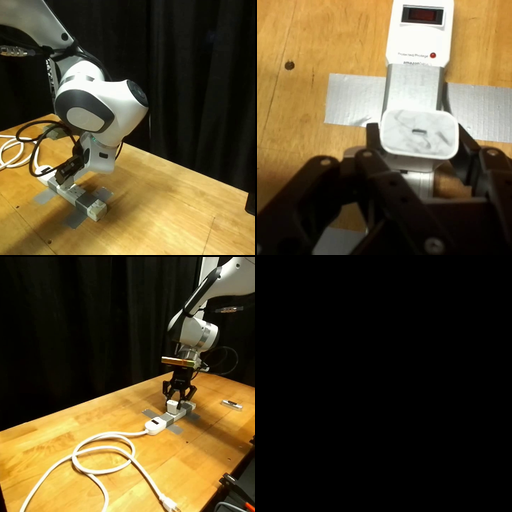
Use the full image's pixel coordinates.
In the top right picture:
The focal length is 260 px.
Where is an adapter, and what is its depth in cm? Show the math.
Location: (420, 42)
Edge pixels: (389, 30), (451, 34)
Size in the image = √((451 − 389)² + (34 − 30)²) = 62 px
Actual size ≈ 4.9 cm
Depth = focal length × actual size ÷ size in the image = 260 × 4.9 ÷ 62 = 20.5 cm
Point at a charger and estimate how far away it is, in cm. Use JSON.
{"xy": [427, 140], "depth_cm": 13.9}
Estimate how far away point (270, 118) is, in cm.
23.3
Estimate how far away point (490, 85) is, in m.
0.220
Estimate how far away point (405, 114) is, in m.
0.143
